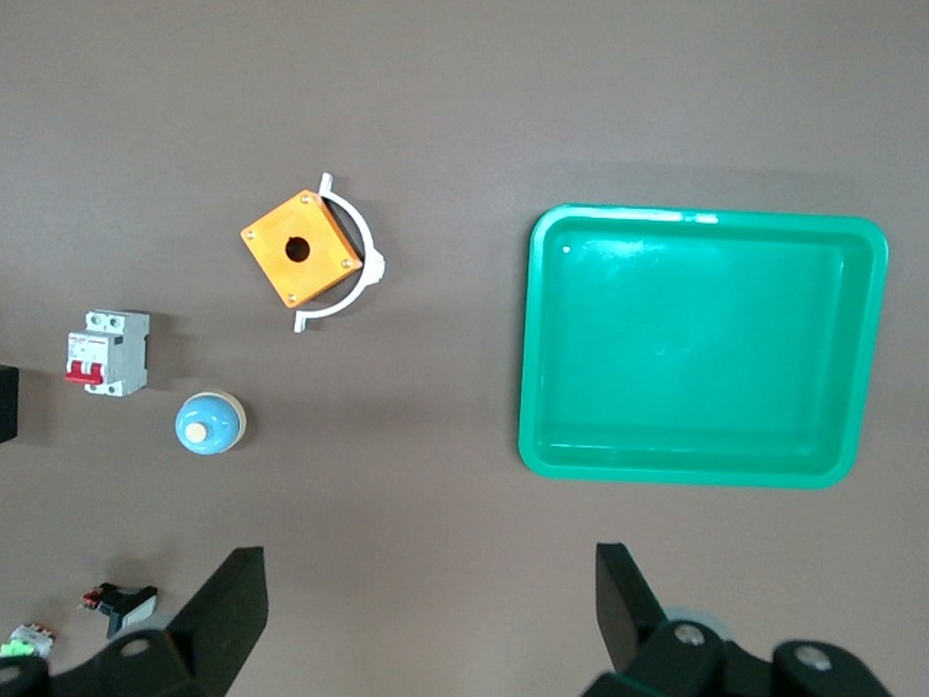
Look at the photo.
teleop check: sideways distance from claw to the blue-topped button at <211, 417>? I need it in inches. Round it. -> 9 inches left
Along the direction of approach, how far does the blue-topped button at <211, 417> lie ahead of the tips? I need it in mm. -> 377 millimeters
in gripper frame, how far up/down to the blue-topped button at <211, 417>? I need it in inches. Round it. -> 2 inches down
